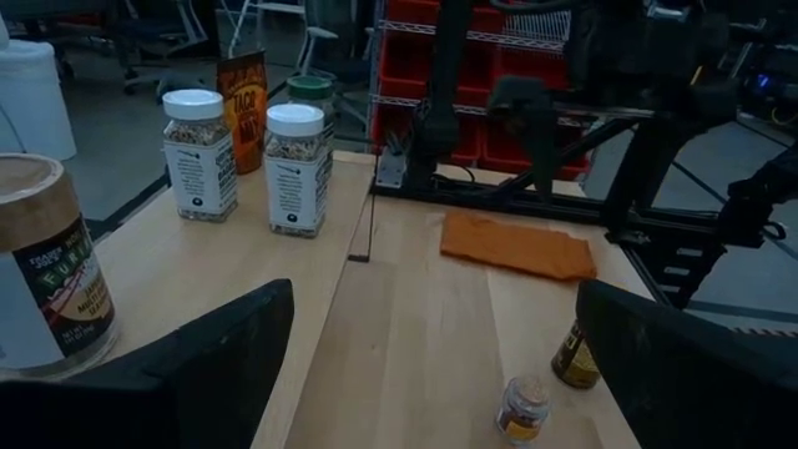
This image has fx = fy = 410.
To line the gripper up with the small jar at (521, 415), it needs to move 10 cm right.
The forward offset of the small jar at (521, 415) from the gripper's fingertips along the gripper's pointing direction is 18 cm.
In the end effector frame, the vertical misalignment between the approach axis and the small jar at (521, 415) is 22 cm down.
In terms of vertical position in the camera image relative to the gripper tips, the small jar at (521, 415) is further down.
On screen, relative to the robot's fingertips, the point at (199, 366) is lower.
